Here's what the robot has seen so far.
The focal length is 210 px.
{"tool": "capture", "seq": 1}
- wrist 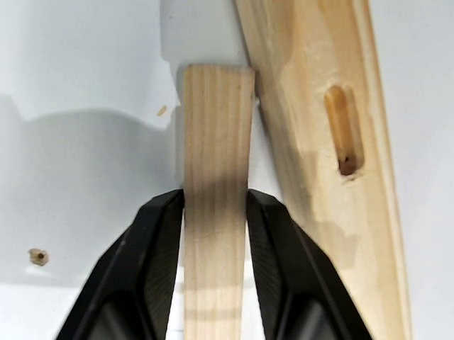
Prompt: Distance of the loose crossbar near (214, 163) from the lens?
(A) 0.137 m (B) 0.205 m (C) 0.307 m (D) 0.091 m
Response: D

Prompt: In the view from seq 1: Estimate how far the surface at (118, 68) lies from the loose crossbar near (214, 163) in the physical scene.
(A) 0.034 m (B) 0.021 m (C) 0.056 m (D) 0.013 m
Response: C

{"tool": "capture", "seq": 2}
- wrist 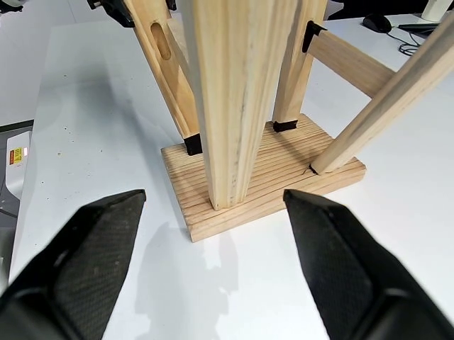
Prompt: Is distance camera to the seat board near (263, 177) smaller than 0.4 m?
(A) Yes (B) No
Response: A

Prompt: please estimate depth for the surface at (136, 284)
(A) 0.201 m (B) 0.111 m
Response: A

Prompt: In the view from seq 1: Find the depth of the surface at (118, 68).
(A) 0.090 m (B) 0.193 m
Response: A

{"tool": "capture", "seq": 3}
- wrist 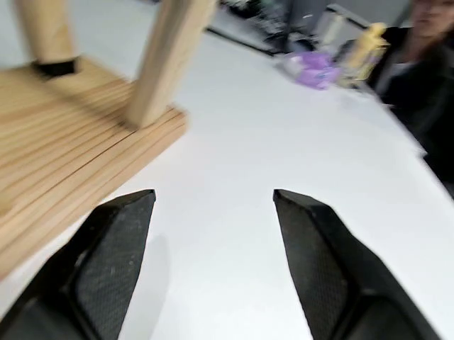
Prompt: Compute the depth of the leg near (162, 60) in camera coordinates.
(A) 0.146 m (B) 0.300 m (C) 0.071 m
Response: A

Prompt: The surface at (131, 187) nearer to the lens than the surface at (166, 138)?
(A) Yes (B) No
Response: A

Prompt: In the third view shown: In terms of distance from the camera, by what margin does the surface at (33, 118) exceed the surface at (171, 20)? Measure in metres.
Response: 0.022 m

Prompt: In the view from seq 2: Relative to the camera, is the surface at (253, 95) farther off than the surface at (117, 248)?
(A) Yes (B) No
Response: A

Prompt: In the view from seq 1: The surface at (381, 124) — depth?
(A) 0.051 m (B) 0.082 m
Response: B

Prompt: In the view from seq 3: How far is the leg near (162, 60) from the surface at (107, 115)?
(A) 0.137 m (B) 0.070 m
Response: B

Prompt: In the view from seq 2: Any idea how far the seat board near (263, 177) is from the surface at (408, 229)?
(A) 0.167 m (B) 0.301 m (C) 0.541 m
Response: A

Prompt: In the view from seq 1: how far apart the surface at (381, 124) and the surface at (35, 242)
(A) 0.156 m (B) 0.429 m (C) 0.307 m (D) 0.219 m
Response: A

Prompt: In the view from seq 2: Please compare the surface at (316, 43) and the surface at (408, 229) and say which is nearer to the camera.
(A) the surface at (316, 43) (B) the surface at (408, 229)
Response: A

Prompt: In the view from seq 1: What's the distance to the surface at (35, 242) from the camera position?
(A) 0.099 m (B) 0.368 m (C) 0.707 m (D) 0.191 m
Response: A

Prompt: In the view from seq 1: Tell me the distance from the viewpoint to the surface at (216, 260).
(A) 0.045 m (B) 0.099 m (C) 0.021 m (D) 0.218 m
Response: B

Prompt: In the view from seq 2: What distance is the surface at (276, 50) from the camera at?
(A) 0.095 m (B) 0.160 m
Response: A

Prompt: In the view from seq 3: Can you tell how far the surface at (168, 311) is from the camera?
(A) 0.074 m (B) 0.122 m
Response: B

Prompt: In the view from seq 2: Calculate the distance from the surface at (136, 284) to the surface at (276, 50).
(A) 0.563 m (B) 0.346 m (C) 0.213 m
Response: C

